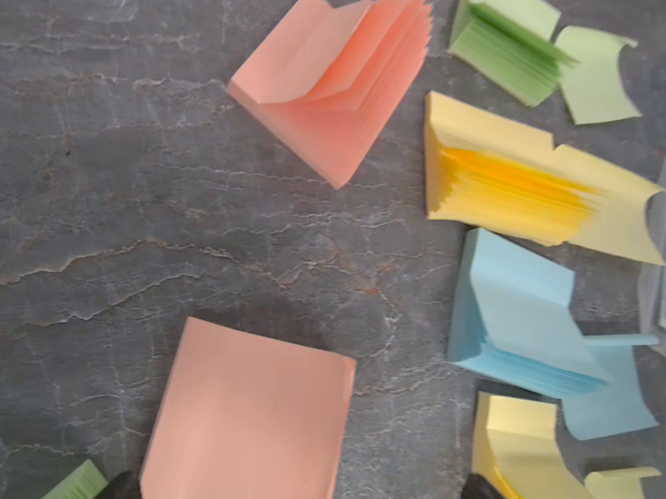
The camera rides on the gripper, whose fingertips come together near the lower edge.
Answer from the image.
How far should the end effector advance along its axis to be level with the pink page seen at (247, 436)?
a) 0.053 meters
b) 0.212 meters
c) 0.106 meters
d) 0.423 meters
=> a
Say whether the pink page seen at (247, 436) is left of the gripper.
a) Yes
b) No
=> a
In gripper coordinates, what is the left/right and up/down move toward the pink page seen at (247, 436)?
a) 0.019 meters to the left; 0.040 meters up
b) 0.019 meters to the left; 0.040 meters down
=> b
